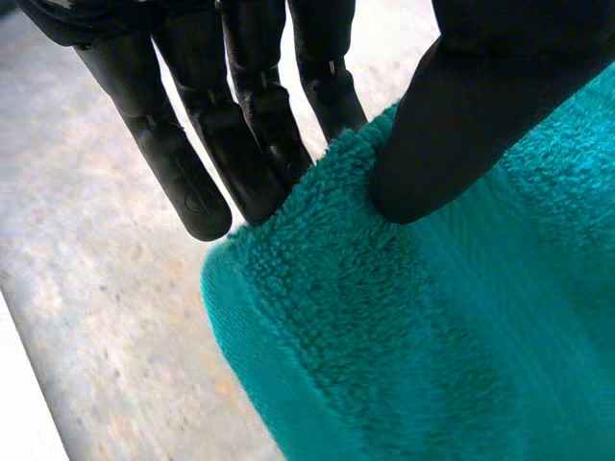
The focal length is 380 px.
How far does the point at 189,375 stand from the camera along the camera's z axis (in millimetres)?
482

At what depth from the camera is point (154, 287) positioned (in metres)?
0.536

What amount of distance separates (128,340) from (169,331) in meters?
0.060

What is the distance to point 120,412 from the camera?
475 millimetres

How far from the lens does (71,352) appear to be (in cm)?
51.4

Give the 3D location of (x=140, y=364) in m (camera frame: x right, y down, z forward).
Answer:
(-0.222, 0.173, 0.496)

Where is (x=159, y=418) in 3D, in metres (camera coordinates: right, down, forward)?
(-0.185, 0.231, 0.467)

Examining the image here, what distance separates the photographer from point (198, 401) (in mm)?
468

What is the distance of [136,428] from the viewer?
1.526 feet

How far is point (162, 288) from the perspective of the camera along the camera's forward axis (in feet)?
1.751

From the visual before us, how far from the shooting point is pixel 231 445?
446 mm

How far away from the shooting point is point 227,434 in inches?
17.76

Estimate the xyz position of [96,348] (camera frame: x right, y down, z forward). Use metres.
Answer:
(-0.290, 0.157, 0.512)

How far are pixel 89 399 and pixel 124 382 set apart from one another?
0.159ft
